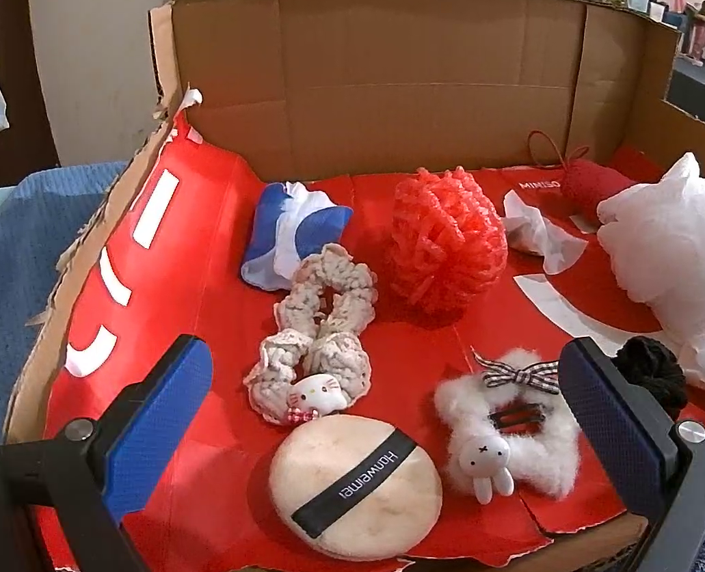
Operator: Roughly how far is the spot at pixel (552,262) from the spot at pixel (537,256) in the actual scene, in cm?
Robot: My estimate is 1.3 centimetres.
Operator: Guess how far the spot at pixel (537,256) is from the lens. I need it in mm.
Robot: I'd estimate 222 millimetres.
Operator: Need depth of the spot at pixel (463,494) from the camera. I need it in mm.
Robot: Roughly 129 millimetres from the viewpoint.
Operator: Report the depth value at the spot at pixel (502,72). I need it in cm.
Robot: That's 25.0 centimetres.
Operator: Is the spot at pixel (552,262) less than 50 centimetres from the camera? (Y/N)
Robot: Y
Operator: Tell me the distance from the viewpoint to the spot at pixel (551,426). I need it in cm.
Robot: It's roughly 13.3 centimetres from the lens.
